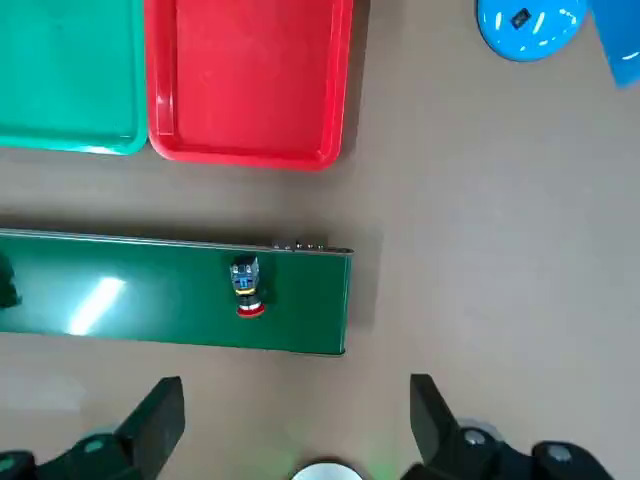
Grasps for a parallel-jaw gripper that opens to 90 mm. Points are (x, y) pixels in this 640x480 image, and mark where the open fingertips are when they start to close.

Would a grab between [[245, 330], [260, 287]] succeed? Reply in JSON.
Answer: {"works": false, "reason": "finger_hits_object"}

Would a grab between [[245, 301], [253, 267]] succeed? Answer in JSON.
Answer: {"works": false, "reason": "too_narrow"}

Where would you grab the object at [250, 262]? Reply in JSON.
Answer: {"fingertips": [[231, 286], [267, 283]]}

